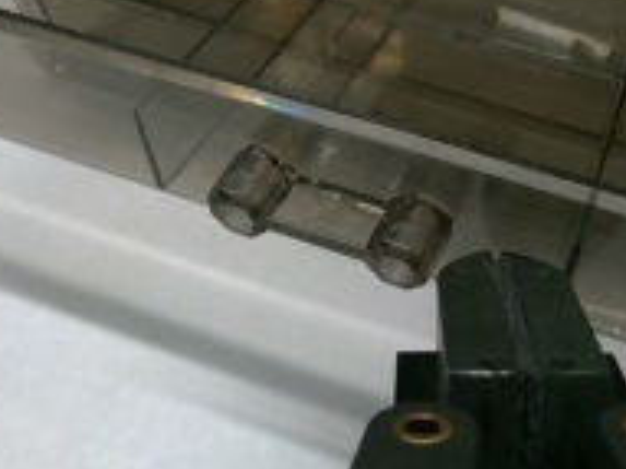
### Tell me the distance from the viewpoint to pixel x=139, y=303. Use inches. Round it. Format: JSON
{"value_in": 6}

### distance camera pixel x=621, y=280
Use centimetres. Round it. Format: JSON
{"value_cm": 9}

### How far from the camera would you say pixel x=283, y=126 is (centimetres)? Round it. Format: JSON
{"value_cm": 10}

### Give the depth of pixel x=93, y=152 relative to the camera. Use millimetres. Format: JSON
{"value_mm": 125}

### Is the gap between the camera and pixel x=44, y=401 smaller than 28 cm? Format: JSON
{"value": true}

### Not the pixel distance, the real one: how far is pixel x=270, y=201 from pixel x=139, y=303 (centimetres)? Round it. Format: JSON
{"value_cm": 7}

